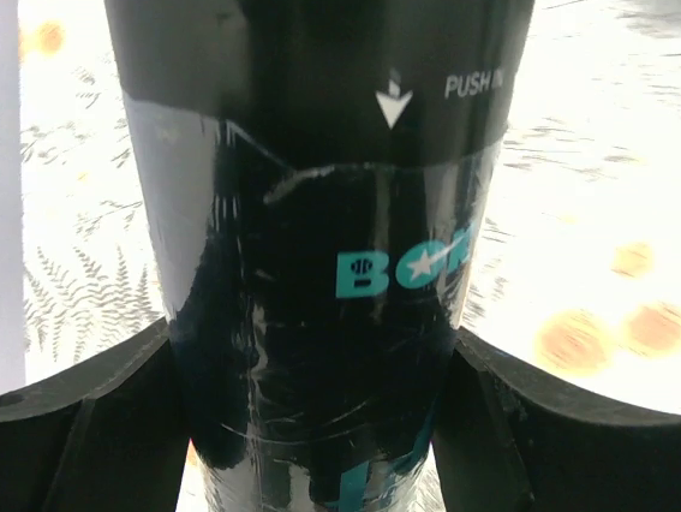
Distance (the spot at [376, 405], the spot at [85, 481]) (m)	0.05
closer one (the spot at [13, 240], the spot at [556, 511])	spot at [556, 511]
the spot at [127, 158] depth estimate (m)	0.31
the spot at [81, 332] vs the spot at [376, 405] farther	spot at [81, 332]
